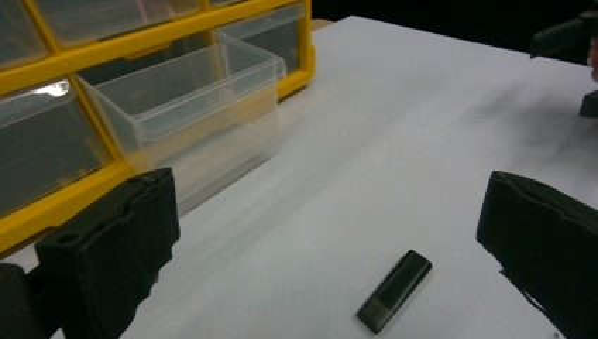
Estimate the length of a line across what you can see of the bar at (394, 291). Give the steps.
Actual size ≈ 1.7 cm
Endpoints: (383, 282), (405, 300)
Size in pixels = √((405 - 383)² + (300 - 282)²) = 28 px
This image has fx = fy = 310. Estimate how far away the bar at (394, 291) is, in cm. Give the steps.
Distance = focal length × actual size / size in pixels = 310 × 1.7 / 28 = 18.8 cm
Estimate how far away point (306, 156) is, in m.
0.305
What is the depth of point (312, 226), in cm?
24.2
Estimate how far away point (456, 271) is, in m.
0.211
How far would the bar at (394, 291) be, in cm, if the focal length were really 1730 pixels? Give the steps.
Distance = focal length × actual size / size in pixels = 1730 × 1.7 / 28 = 105.0 cm
